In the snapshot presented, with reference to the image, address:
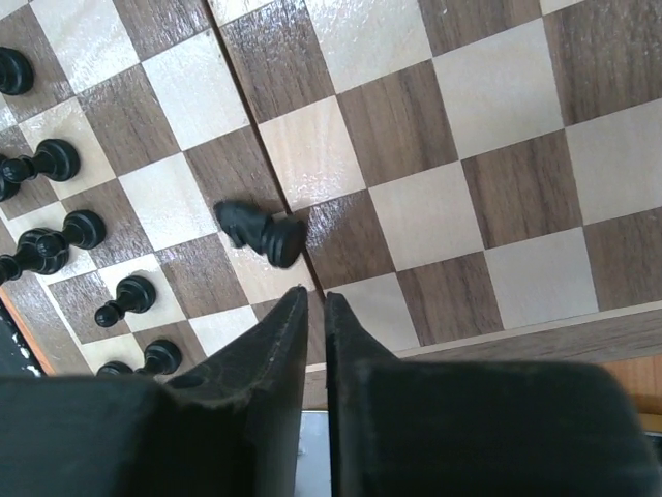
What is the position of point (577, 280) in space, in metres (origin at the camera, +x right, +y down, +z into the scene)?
(0.079, 0.010, 0.140)

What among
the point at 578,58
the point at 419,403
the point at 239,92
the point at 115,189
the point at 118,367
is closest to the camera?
the point at 419,403

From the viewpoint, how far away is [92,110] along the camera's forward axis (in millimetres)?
154

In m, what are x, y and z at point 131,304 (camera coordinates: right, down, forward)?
(-0.077, 0.022, 0.172)

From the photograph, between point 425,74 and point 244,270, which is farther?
point 244,270

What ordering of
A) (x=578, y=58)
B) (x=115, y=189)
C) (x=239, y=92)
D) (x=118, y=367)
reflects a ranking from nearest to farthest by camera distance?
(x=578, y=58) < (x=239, y=92) < (x=115, y=189) < (x=118, y=367)

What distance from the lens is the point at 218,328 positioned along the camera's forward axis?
0.18 meters

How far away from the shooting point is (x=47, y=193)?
6.78 inches

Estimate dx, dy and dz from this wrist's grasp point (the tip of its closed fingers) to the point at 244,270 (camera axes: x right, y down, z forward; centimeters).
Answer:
(-2.7, -0.9, 1.6)

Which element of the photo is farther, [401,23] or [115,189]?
[115,189]

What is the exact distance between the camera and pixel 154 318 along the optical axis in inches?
7.24

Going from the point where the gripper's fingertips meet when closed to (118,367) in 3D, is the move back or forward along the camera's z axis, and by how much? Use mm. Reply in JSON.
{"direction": "forward", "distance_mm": 47}

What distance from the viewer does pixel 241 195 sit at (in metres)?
0.15

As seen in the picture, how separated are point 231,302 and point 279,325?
0.222 feet

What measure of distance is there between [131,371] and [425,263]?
14.0cm

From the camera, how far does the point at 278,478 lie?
9.2 centimetres

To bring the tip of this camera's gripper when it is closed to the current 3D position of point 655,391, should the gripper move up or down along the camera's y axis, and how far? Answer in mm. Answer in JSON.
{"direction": "down", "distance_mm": 40}

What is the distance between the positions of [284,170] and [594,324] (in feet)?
0.37

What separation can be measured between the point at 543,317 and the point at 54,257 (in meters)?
0.18

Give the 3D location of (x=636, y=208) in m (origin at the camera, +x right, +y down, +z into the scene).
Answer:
(0.090, -0.012, 0.129)

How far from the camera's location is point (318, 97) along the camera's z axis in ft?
0.45

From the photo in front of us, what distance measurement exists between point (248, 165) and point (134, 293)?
0.07 meters

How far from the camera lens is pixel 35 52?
15.1cm

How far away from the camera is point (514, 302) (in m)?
0.15

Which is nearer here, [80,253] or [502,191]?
[502,191]

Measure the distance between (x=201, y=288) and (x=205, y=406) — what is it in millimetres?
135

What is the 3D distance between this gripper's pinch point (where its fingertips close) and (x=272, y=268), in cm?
2.3
